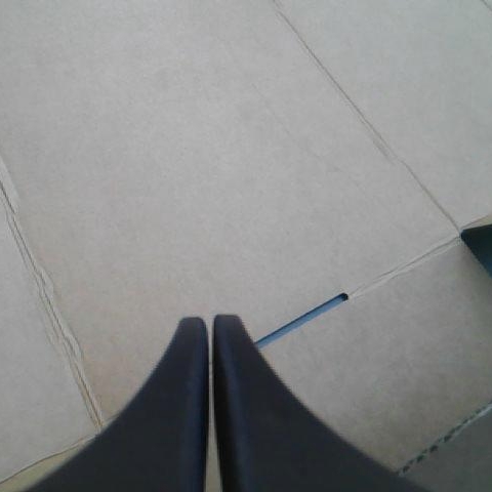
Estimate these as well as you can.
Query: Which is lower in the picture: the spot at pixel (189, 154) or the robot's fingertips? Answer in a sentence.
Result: The robot's fingertips are lower in the picture.
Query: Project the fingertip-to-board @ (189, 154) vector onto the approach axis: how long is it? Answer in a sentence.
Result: Counting only the direction the gripper points, the board @ (189, 154) is ahead of the jaw tips by 0.153 metres.
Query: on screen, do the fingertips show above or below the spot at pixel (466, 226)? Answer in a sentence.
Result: In the picture, the fingertips are below the spot at pixel (466, 226).
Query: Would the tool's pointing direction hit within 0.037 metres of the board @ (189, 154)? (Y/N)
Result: Y
